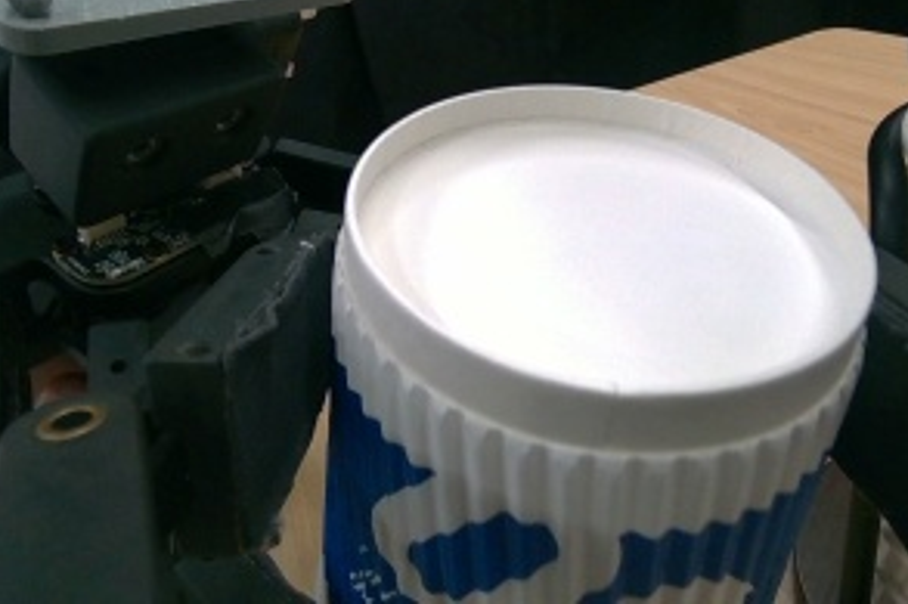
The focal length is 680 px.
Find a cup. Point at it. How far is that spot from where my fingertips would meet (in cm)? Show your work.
Where the fingertips would meet: pixel (551, 270), depth: about 11.2 cm
Cup: pixel (605, 274), depth: about 6.6 cm
Ahead = object depth - fingertip depth = 6.6 - 11.2 = -4.6 cm
Right of the fingertips: about 0.2 cm
Down from the fingertips: about -0.2 cm
Straight-line distance = sqrt(ahead^2 + right^2 + down^2) = sqrt((-4.6)^2 + 0.2^2 + (-0.2)^2) = 4.6 cm
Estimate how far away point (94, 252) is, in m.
0.12
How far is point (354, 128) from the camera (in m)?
1.24
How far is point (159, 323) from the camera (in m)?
0.13
